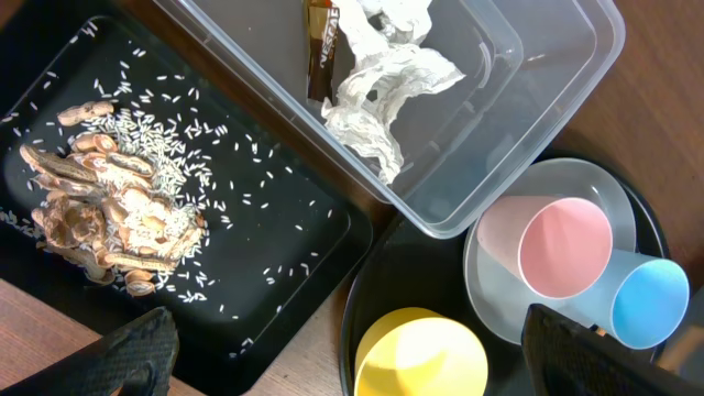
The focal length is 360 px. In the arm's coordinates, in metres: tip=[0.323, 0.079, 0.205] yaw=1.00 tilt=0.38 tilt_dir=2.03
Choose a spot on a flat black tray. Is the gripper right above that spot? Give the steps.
Flat black tray: at (287, 220)
Where the gripper would land: (300, 205)
Offset right in the picture ~ -0.012 m
Offset up in the picture ~ -0.013 m
Picture right, in the arm's axes = (cos(yaw), sin(yaw)) = (cos(1.00), sin(1.00)) = (0.540, 0.841)
Picture up, in the arm's axes = (-sin(yaw), cos(yaw)) = (-0.841, 0.540)
Move = offset right * picture right + offset up * picture up = -0.012 * (0.540, 0.841) + (-0.013) * (-0.841, 0.540) = (0.004, -0.017) m
New position = tip + move = (0.323, 0.079) + (0.004, -0.017) = (0.327, 0.062) m
Distance to move = sqrt(0.004**2 + (-0.017)**2) = 0.017 m
Lined up (within 0.02 m)? 0.017 < 0.02, so yes
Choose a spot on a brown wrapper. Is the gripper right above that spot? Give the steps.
Brown wrapper: at (319, 50)
Where the gripper would land: (300, 205)
Offset right in the picture ~ 0.011 m
Offset up in the picture ~ 0.116 m
Picture right, in the arm's axes = (cos(yaw), sin(yaw)) = (cos(1.00), sin(1.00)) = (0.540, 0.841)
Picture up, in the arm's axes = (-sin(yaw), cos(yaw)) = (-0.841, 0.540)
Move = offset right * picture right + offset up * picture up = 0.011 * (0.540, 0.841) + 0.116 * (-0.841, 0.540) = (-0.092, 0.072) m
New position = tip + move = (0.323, 0.079) + (-0.092, 0.072) = (0.231, 0.151) m
Distance to move = sqrt((-0.092)**2 + 0.072**2) = 0.117 m
Lined up (within 0.02 m)? 0.117 >= 0.02, so no
